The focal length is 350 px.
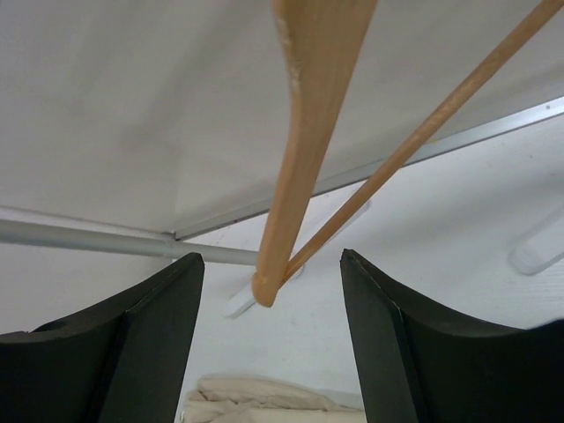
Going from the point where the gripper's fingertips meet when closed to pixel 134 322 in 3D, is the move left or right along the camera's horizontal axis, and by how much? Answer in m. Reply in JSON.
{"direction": "left", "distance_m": 0.030}

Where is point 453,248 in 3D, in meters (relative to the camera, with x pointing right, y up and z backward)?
(0.217, -0.045, -0.443)

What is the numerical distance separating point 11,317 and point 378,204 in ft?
2.45

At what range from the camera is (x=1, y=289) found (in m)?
0.69

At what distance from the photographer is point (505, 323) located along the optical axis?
389mm

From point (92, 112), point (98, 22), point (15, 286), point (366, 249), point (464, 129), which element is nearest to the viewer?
point (98, 22)

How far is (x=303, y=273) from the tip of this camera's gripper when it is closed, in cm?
46.3

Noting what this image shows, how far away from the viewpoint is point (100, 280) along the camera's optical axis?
838mm

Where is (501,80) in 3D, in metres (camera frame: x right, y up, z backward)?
(0.231, 0.141, -0.364)

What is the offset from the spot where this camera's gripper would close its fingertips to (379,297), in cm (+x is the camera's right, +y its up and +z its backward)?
(3.0, -0.3, 5.7)

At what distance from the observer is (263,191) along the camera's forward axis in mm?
667

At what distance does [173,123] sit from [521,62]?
384 millimetres

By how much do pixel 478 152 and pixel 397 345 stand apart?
1.473 ft

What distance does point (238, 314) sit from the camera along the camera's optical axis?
0.68 metres

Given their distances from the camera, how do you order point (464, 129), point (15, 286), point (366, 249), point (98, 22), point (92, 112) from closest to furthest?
point (98, 22) → point (92, 112) → point (464, 129) → point (366, 249) → point (15, 286)

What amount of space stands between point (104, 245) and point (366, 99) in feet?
1.07

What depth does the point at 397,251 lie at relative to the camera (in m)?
0.49

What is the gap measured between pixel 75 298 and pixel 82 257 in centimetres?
9.4

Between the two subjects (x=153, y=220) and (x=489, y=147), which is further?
(x=153, y=220)

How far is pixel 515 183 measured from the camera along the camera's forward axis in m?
0.41

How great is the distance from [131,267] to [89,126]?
549 mm

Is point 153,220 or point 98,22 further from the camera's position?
point 153,220

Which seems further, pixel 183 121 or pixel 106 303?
pixel 183 121

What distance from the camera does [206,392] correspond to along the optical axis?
0.69m

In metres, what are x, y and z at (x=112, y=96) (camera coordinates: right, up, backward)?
(-0.188, 0.129, -0.379)

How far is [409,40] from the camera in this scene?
0.30 meters

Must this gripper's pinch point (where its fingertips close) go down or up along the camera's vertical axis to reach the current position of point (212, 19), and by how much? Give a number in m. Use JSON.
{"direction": "up", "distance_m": 0.177}
